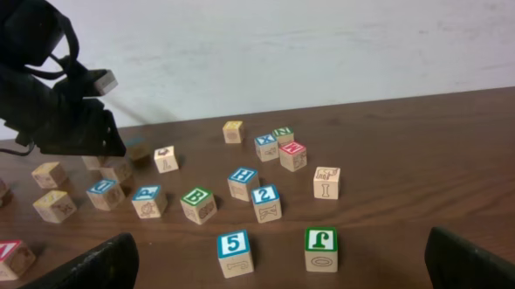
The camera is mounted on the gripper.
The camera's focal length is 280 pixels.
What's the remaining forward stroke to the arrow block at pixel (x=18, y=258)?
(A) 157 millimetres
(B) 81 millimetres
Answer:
(A) 157 millimetres
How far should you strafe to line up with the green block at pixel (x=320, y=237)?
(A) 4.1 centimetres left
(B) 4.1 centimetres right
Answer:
(B) 4.1 centimetres right
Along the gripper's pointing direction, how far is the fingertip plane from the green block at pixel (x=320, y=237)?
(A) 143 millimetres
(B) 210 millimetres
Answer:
(A) 143 millimetres
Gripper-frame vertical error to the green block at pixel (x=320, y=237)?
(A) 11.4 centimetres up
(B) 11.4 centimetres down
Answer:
(B) 11.4 centimetres down
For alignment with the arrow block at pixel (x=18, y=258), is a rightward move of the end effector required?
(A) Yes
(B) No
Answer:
(B) No
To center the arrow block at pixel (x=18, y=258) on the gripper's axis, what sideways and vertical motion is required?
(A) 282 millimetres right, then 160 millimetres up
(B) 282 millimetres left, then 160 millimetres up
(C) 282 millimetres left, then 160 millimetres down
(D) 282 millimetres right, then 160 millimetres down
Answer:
(C) 282 millimetres left, then 160 millimetres down
